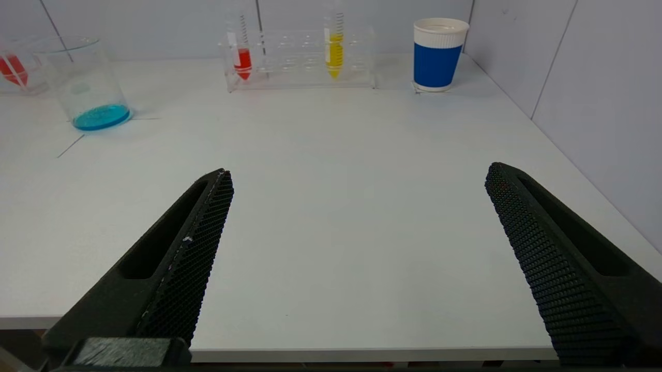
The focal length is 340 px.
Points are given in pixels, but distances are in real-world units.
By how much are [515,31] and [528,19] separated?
3.3 cm

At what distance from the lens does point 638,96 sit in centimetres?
28.1

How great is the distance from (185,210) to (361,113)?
38.9 centimetres

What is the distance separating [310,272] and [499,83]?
0.45 metres

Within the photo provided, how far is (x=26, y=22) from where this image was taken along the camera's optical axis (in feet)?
2.10

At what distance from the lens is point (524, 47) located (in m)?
0.45

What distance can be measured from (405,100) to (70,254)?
1.420ft

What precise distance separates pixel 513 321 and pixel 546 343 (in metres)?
0.02

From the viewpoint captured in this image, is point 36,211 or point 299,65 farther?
point 299,65

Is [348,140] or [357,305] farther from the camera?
[348,140]

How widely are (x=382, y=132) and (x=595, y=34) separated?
0.760 ft

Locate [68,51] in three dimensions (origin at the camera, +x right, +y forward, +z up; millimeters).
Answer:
(-302, 379, 158)

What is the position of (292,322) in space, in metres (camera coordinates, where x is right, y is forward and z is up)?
(-0.028, 0.228, -0.090)

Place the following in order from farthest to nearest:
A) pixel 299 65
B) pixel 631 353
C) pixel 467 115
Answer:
pixel 299 65 → pixel 467 115 → pixel 631 353

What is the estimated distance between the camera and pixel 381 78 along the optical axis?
0.56 metres

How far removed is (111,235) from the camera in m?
0.30

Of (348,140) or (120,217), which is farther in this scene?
(348,140)

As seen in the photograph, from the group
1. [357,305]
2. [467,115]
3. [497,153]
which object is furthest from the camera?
[467,115]

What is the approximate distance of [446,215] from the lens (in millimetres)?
306

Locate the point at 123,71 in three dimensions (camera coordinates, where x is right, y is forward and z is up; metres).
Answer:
(-0.397, 0.632, 0.225)

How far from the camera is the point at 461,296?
0.24 meters

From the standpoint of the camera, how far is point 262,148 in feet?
1.32

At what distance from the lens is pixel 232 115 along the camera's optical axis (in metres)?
0.47
